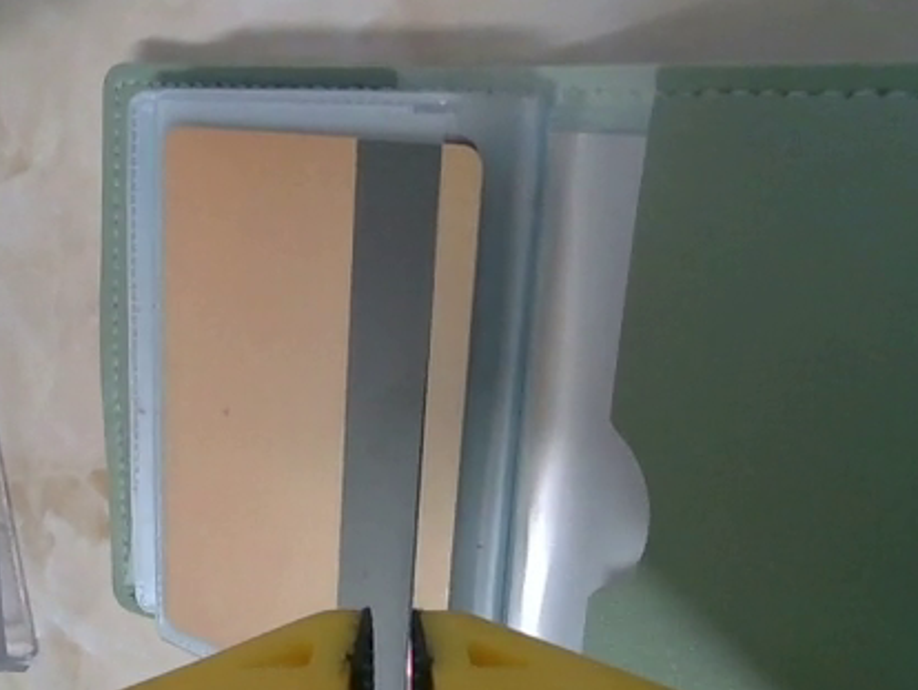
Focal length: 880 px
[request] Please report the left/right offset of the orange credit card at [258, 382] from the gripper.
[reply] Left 2.0 cm.
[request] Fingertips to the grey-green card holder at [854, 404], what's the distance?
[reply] 5.5 cm.
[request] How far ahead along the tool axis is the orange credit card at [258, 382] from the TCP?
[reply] 4.8 cm.
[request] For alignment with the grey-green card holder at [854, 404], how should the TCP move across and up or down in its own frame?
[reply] Right 4.8 cm / up 2.6 cm.
